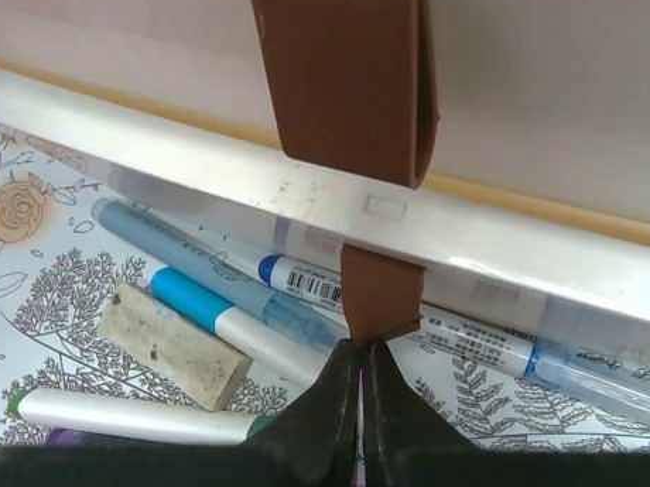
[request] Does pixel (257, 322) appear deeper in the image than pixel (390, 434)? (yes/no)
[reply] Yes.
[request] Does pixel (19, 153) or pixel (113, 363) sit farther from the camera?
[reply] pixel (19, 153)
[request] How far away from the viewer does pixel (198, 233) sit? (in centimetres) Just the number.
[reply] 20.8
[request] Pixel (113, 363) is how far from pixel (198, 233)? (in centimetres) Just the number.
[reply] 5.7
